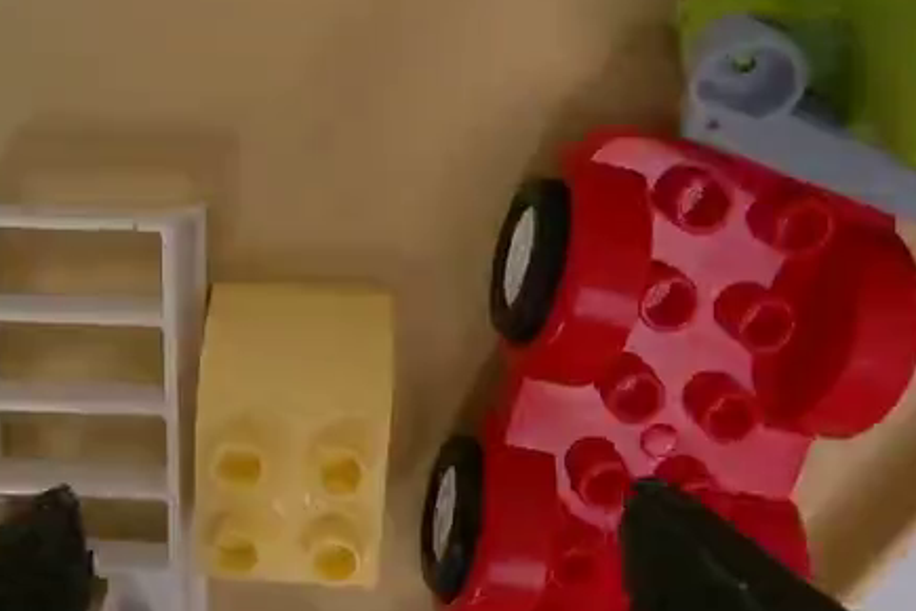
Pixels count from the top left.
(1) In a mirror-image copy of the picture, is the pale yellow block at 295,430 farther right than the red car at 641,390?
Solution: yes
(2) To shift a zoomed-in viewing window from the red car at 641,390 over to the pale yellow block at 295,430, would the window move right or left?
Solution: left
